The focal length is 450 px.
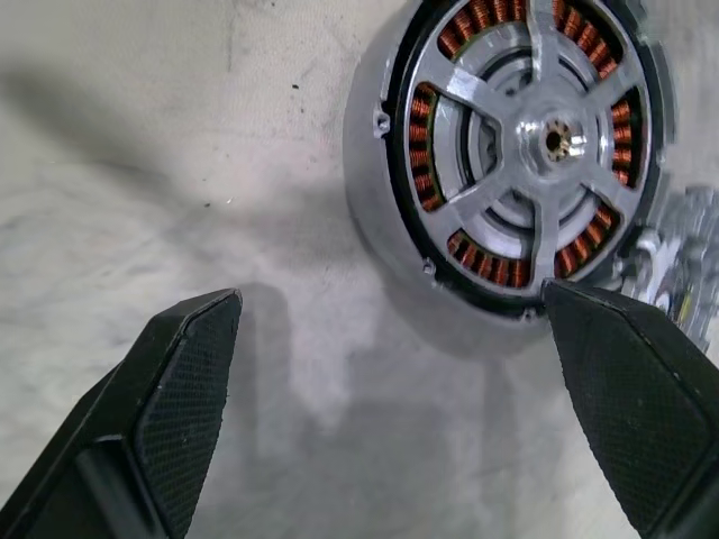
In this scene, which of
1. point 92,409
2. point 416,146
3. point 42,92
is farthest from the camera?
point 416,146

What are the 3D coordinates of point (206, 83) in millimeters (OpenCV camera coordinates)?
(-33, -41, 98)

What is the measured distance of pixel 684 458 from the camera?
6.0 centimetres

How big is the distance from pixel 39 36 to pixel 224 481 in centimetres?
10.4

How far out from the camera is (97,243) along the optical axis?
93 mm

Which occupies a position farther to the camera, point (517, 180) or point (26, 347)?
point (517, 180)

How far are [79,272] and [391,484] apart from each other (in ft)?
0.323

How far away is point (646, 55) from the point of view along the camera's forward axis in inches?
4.88

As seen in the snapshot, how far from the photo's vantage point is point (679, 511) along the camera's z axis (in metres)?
0.061

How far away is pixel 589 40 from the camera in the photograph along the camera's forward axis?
119 mm

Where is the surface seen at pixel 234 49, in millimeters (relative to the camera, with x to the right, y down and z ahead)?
(-28, -50, 99)

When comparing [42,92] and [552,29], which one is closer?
[42,92]

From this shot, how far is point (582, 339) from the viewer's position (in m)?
0.086

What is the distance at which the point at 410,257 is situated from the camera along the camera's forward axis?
0.373 ft

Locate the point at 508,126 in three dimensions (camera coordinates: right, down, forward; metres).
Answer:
(0.038, -0.036, 0.111)

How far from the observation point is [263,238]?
0.348 ft

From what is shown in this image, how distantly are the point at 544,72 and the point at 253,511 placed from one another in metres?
0.134

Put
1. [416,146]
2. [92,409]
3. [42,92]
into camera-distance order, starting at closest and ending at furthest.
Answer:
[92,409], [42,92], [416,146]

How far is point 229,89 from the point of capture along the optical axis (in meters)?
0.100

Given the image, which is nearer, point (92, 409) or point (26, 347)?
point (92, 409)

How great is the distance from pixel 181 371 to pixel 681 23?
0.207 m

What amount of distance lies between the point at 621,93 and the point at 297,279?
0.105 meters

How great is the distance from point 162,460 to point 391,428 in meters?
0.074
